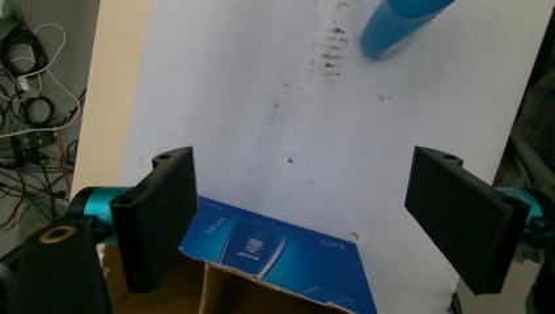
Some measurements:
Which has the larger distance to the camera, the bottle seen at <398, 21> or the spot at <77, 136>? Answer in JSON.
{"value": "spot at <77, 136>"}
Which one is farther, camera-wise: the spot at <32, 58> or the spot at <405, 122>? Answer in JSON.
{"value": "spot at <32, 58>"}
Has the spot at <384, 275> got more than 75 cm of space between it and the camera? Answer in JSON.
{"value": false}
